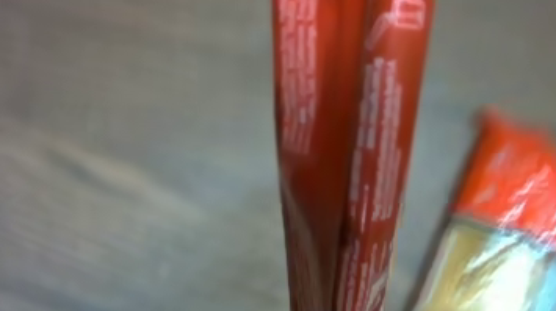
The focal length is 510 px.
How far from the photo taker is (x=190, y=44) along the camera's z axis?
0.292 metres

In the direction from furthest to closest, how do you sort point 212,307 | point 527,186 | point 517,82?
point 517,82 → point 212,307 → point 527,186

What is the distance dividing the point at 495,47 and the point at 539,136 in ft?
0.197

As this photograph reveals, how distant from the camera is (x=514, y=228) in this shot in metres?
0.239

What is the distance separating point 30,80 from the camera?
289 millimetres

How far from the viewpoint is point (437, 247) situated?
0.898 ft

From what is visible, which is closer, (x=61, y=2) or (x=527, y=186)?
(x=527, y=186)

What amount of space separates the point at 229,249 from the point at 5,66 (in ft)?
0.501

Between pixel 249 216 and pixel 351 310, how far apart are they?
7.69 inches

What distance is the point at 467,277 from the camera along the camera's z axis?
0.242 m

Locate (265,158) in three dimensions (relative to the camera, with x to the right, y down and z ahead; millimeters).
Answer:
(-6, 2, 282)

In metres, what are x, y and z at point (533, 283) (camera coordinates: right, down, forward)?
(0.125, 0.063, 0.231)

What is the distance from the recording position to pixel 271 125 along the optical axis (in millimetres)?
285

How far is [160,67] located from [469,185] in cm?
17.9

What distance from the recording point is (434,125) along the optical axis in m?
0.285

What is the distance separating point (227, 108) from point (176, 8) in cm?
6.3

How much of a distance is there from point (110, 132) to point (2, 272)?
0.291 ft

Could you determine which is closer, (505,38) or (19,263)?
(19,263)

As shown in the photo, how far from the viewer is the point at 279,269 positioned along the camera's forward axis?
0.894 feet

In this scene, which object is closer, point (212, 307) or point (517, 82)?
point (212, 307)

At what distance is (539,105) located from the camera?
287mm

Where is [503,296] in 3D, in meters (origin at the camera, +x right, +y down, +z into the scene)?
(0.110, 0.069, 0.232)

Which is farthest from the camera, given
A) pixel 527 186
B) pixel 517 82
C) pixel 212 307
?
pixel 517 82
